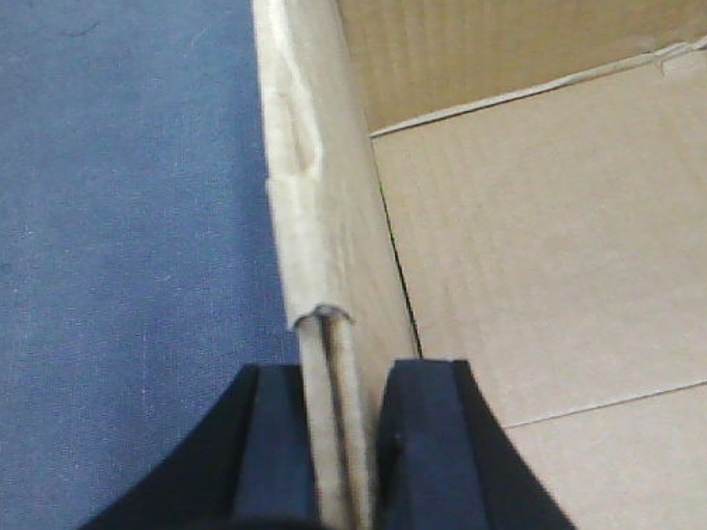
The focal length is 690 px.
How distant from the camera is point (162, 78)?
1.874 ft

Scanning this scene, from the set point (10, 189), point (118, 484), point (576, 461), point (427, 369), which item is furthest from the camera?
point (10, 189)

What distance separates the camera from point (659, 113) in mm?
323

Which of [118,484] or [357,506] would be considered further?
[118,484]

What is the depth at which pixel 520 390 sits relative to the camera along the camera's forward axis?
0.931ft

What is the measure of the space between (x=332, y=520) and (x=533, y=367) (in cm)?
21.4

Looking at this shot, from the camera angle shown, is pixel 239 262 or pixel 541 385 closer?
pixel 541 385

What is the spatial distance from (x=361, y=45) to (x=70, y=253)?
1.063 feet

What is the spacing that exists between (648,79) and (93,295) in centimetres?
38.0

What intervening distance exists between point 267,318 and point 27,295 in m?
0.20

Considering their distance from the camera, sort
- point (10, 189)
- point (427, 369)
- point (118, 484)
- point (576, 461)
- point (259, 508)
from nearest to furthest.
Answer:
point (259, 508)
point (427, 369)
point (576, 461)
point (118, 484)
point (10, 189)

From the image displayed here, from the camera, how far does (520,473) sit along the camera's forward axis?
0.08 meters

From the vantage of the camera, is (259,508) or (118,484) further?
(118,484)

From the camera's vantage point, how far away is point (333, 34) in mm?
202

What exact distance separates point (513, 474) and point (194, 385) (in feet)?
1.28

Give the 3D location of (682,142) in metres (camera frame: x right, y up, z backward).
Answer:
(0.149, 0.056, -0.317)

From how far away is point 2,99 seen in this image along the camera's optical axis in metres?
0.59

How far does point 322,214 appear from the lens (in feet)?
0.33

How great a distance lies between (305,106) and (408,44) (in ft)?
0.63

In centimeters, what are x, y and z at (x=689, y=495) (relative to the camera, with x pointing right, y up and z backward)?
(12.2, -8.3, -26.5)

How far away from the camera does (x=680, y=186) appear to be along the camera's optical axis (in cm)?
31.0

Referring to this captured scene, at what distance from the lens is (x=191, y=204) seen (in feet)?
1.66

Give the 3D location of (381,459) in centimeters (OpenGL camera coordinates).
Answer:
(0.4, -2.5, -9.2)
